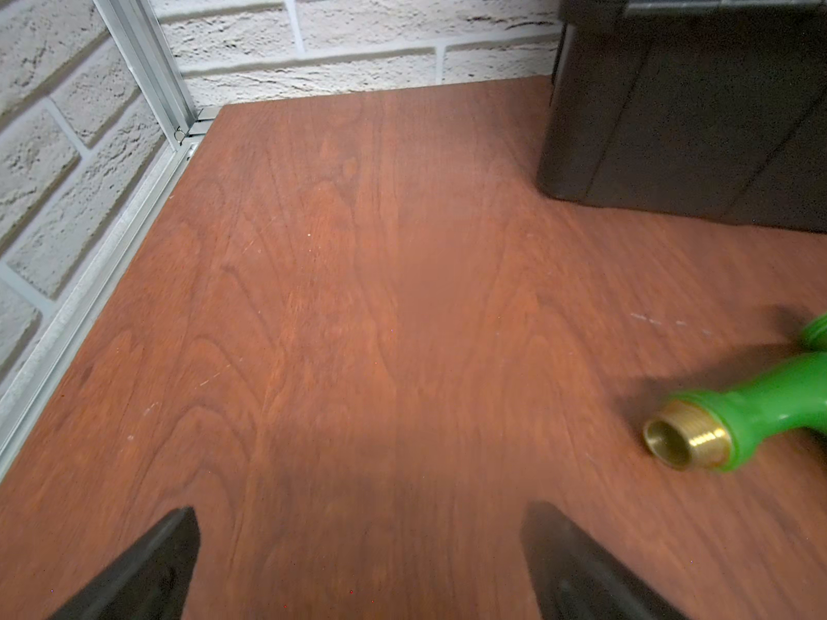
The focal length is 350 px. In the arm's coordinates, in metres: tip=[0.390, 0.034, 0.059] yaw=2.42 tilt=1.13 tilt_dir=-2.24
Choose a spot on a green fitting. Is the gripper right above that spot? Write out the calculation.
Green fitting: pixel (710, 429)
Where the gripper would land: (383, 538)
Offset right in the image: about 0.118 m
Offset up in the image: about 0.025 m
Image right, in the arm's axes = (cos(yaw), sin(yaw)) = (cos(2.42), sin(2.42)) = (-0.751, 0.661)
Image up, in the arm's axes = (-sin(yaw), cos(yaw)) = (-0.661, -0.751)
Move = offset right * image right + offset up * image up = 0.118 * (-0.751, 0.661) + 0.025 * (-0.661, -0.751) = (-0.105, 0.059) m
Goal = tip + move = (0.390, 0.034) + (-0.105, 0.059) = (0.285, 0.093) m
Distance to move = sqrt((-0.105)^2 + 0.059^2) = 0.120 m
Lined up (within 0.02 m)? 0.120 >= 0.02, so no
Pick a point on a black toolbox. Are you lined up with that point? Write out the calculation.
Black toolbox: pixel (710, 99)
Where the gripper would land: (383, 538)
Offset right in the image: about 0.160 m
Offset up in the image: about 0.149 m
Image right, in the arm's axes = (cos(yaw), sin(yaw)) = (cos(2.42), sin(2.42)) = (-0.751, 0.661)
Image up, in the arm's axes = (-sin(yaw), cos(yaw)) = (-0.661, -0.751)
Move = offset right * image right + offset up * image up = 0.160 * (-0.751, 0.661) + 0.149 * (-0.661, -0.751) = (-0.219, -0.006) m
Goal = tip + move = (0.390, 0.034) + (-0.219, -0.006) = (0.171, 0.028) m
Distance to move = sqrt((-0.219)^2 + (-0.006)^2) = 0.219 m
Lined up (within 0.02 m)? 0.219 >= 0.02, so no
